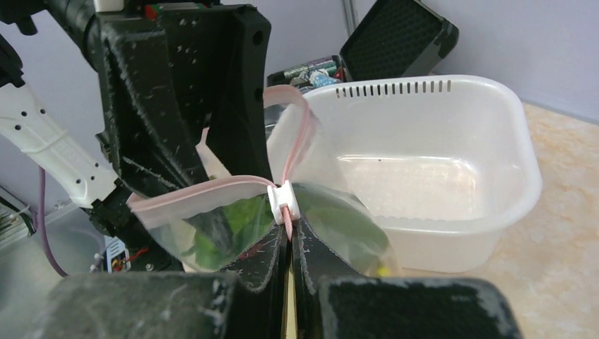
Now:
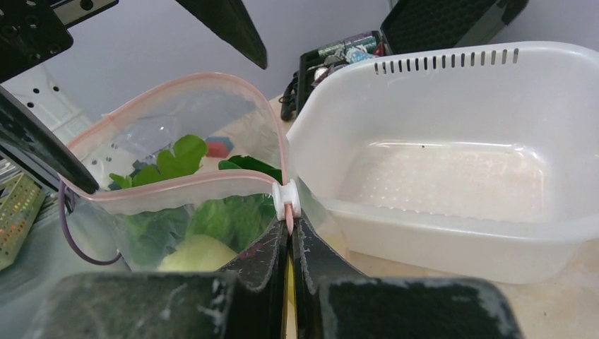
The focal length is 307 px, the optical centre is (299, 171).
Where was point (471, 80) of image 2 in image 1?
[416, 105]
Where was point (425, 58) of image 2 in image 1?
[378, 85]
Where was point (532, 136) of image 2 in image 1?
[466, 150]
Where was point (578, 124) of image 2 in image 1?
[496, 141]
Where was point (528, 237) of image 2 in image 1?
[456, 231]
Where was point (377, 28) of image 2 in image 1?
[337, 53]
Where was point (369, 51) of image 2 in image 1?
[330, 74]
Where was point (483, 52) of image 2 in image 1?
[424, 82]
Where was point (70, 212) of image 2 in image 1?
[33, 232]
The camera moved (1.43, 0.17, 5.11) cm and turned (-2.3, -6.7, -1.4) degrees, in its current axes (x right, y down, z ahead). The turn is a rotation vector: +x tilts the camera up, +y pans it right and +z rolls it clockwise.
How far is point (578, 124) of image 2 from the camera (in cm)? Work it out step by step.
In image 1: (496, 141)
Lens distortion: small
Without the rotation = (496, 141) rotated by (2.3, 6.7, 1.4) degrees = (553, 131)
Disparity in x = 553 - 578 = -25 px
Pixels from centre = 553 - 299 = 254 px
Depth = (focal length * move right - pixels from centre * move ahead) / disparity = (307 * 1.43 - 254 * 5.11) / (-25) = (439.01 - 1297.94) / (-25) = -858.93 / (-25) = 34.4 cm
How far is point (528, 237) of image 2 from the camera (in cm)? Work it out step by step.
In image 1: (456, 231)
Lens distortion: small
Without the rotation = (456, 231) rotated by (2.3, 6.7, 1.4) degrees = (501, 227)
Disparity in x = 501 - 528 = -27 px
Pixels from centre = 501 - 299 = 202 px
Depth = (focal length * move right - pixels from centre * move ahead) / disparity = (307 * 1.43 - 202 * 5.11) / (-27) = (439.01 - 1032.22) / (-27) = -593.21 / (-27) = 22.0 cm
